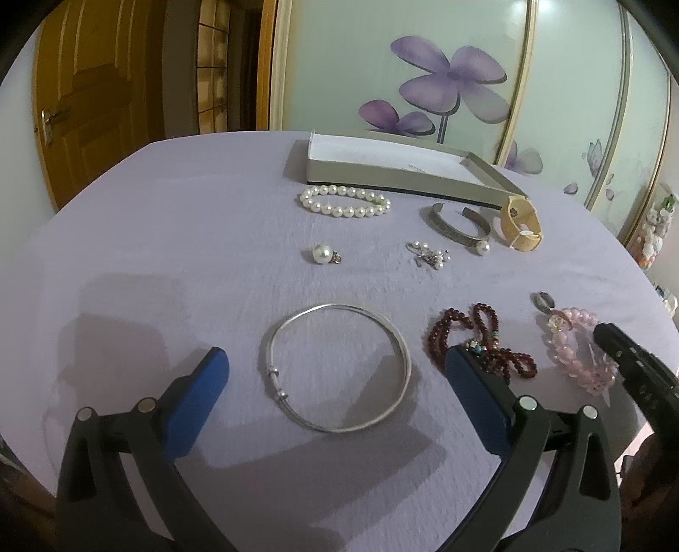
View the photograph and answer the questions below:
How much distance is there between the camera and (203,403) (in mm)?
80

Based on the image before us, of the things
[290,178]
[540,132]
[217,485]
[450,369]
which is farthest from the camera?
[540,132]

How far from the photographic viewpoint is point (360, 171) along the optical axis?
9.85 inches

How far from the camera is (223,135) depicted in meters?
0.419

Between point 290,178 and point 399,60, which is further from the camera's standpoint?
point 399,60

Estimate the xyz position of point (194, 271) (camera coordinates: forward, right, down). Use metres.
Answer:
(0.154, -0.095, -0.004)

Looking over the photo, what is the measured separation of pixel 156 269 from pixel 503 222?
1.036 feet

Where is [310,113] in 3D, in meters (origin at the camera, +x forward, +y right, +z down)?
(0.696, -0.086, -0.513)

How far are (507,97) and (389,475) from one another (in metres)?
1.064

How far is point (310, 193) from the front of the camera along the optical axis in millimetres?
235

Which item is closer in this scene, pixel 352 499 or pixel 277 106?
pixel 352 499

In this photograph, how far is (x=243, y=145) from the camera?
36.5 cm

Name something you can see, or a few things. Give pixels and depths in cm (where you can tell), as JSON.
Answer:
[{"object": "pearl bracelet", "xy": [343, 201]}, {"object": "purple tablecloth", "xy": [169, 221], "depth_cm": 19.4}, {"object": "silver bangle", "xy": [337, 367]}, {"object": "pearl pendant", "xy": [322, 253], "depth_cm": 16.9}, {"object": "dark red bead string", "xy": [479, 344]}, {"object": "pink bead bracelet", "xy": [572, 347]}]

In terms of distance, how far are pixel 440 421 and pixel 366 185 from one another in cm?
23.3

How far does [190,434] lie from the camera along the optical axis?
0.066m

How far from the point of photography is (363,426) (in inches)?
3.85

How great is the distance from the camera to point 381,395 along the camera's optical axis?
111mm

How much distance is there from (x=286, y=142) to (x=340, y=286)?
32.7 cm
